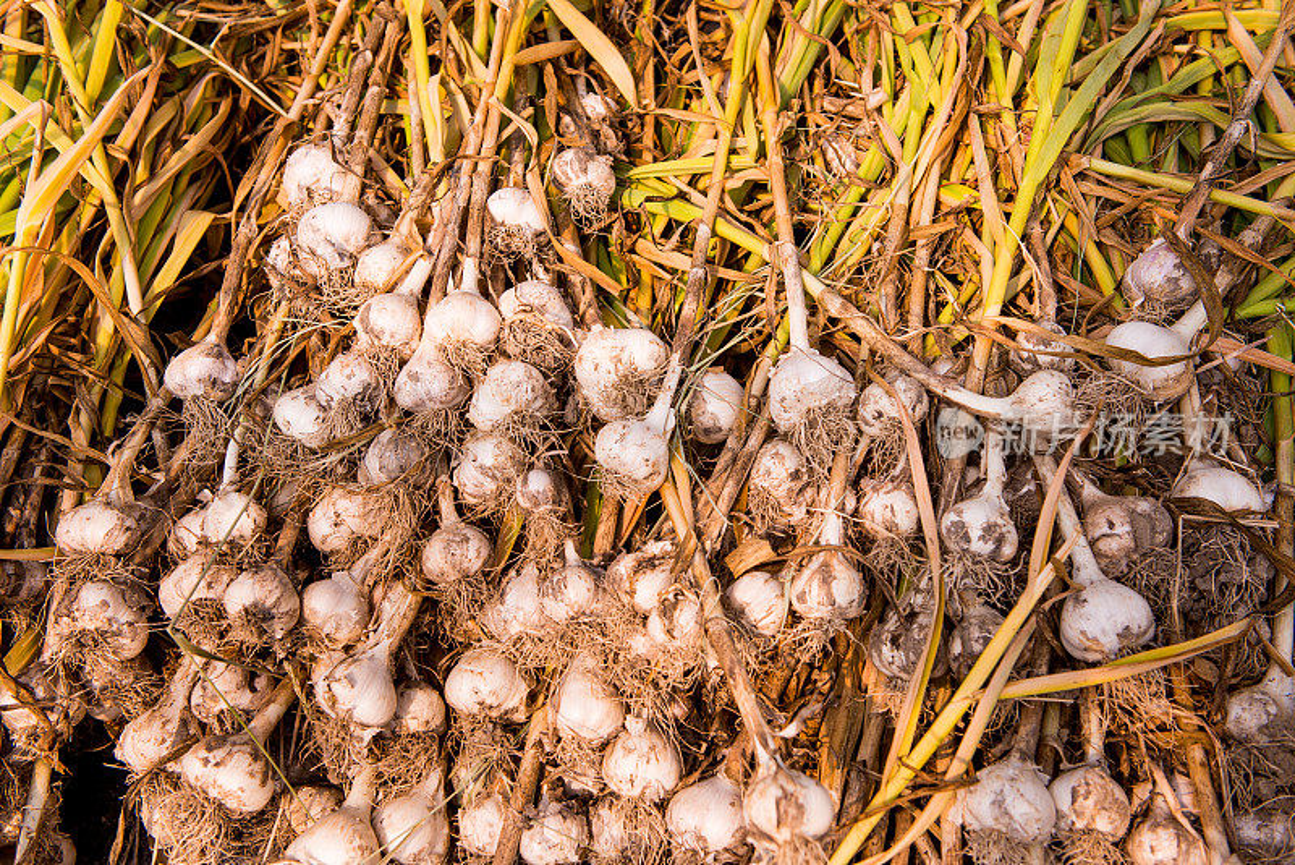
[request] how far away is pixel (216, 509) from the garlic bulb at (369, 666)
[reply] 15.3cm
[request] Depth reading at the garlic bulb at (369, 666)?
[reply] 54.7cm
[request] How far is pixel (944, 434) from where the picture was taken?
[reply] 53.9cm
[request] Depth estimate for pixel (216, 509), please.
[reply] 58.5cm
